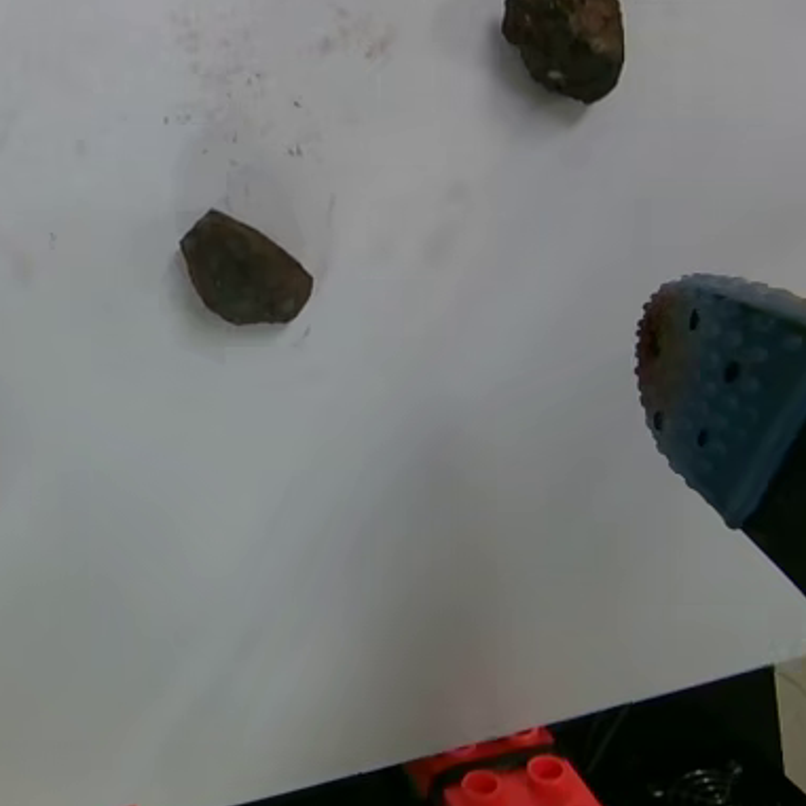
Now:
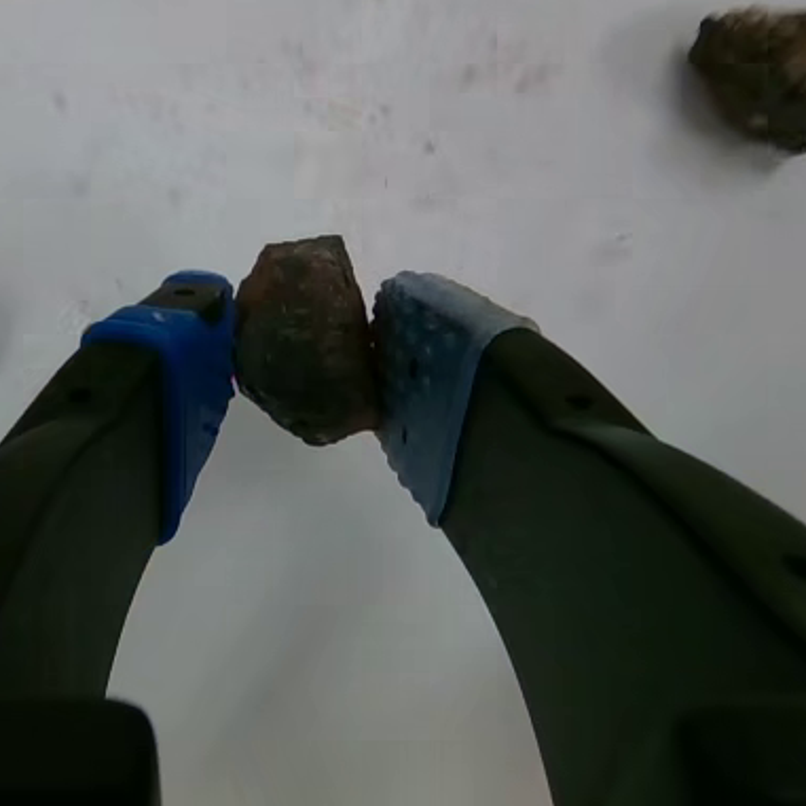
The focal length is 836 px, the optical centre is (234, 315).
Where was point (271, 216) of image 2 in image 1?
[166, 167]
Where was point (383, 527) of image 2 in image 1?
[279, 444]
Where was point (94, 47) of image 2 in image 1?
[6, 23]
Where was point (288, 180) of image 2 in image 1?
[179, 135]
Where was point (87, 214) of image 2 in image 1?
[4, 169]
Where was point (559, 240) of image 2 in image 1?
[410, 181]
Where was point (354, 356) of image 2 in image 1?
moved
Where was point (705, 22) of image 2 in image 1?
out of view
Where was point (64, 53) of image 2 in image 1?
out of view
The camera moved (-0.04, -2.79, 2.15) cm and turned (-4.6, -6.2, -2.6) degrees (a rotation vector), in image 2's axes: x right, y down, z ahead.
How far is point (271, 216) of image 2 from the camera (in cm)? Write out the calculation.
Same point in image 1: (166, 167)
Lens distortion: small
Corrected for the turn = (166, 167) rotated by (4.6, 6.2, 2.6) degrees = (265, 96)
Parallax in y = 96 - 216 = -120 px
Pixels from centre = 96 - 315 = -219 px
Depth = (focal length * move down - pixels from centre * move ahead) / parallax = (836 * (-2.79) - (-219) * 2.15) / (-120) = (-2332.44 - (-470.85)) / (-120) = -1861.59 / (-120) = 15.5 cm
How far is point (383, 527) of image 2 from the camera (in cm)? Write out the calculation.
Same point in image 1: (279, 444)
Lens distortion: small
Corrected for the turn = (279, 444) rotated by (4.6, 6.2, 2.6) degrees = (365, 381)
Parallax in y = 381 - 527 = -146 px
Pixels from centre = 381 - 315 = 66 px
Depth = (focal length * move down - pixels from centre * move ahead) / parallax = (836 * (-2.79) - 66 * 2.15) / (-146) = (-2332.44 - 141.9) / (-146) = -2474.34 / (-146) = 16.9 cm
